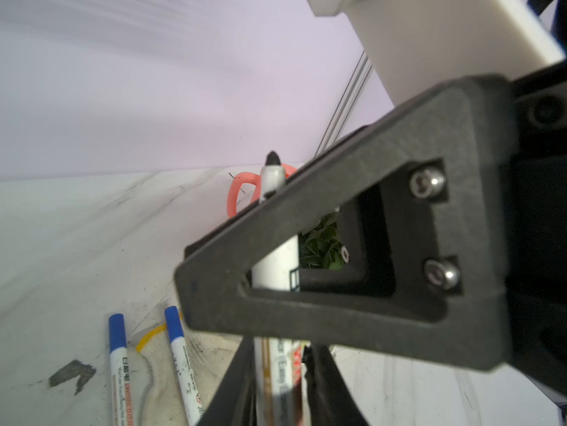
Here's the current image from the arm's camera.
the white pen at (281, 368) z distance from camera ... 7.3 cm
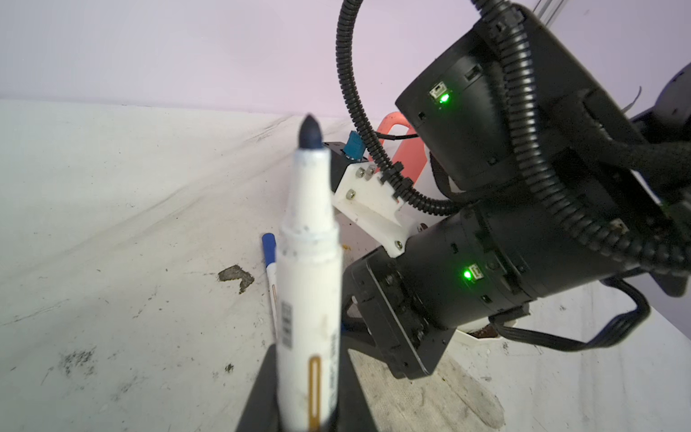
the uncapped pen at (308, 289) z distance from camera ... 5.6 cm
